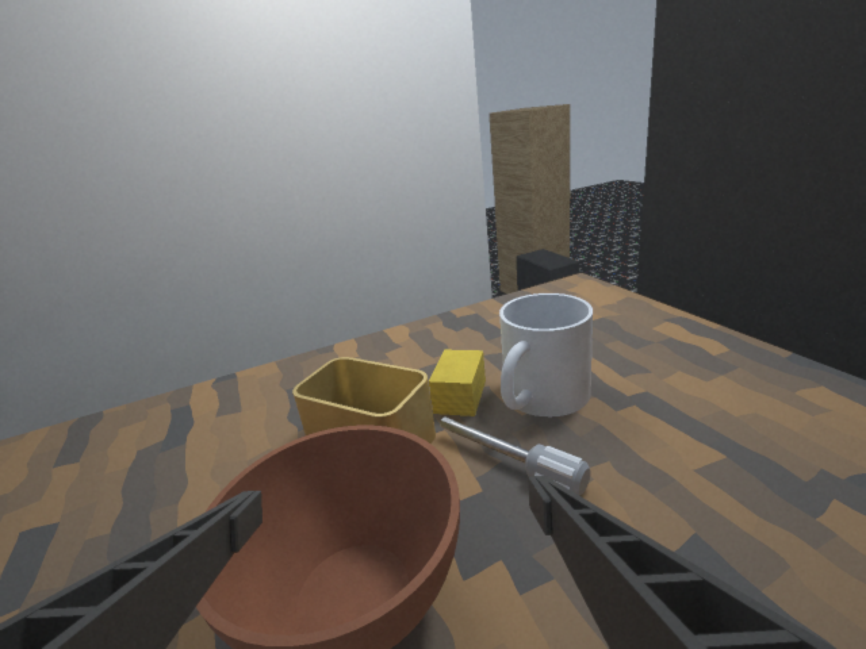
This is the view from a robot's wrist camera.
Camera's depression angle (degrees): 25
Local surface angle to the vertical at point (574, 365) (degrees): 0
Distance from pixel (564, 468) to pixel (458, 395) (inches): 4.8
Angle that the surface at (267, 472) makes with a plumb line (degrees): 7
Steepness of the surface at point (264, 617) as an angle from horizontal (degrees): 55
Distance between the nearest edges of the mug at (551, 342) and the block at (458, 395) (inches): 0.8
